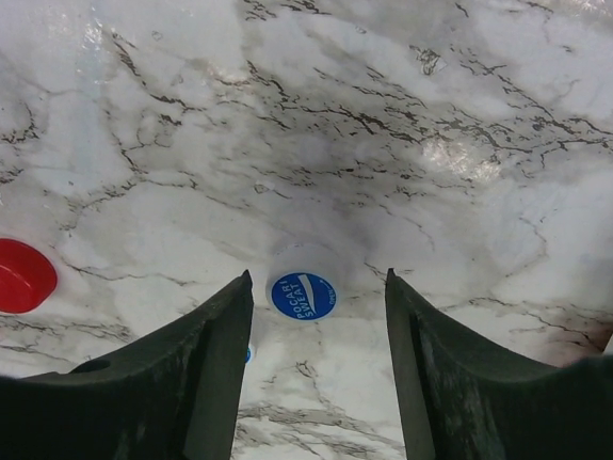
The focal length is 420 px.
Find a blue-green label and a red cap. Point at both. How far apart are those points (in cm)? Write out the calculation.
Blue-green label: pixel (305, 297), depth ~ 16.1 cm
Red cap: pixel (23, 275), depth ~ 16.6 cm
Offset in the image plane ~ 11.4 cm
Depth offset = 16.6 - 16.1 = 0.5 cm
Distance = sqrt(offset in the image plane**2 + depth offset**2) = sqrt(11.4**2 + 0.5**2) = 11.4 cm
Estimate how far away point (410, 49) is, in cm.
12.2
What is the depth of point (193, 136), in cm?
14.0
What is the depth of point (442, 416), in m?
0.069
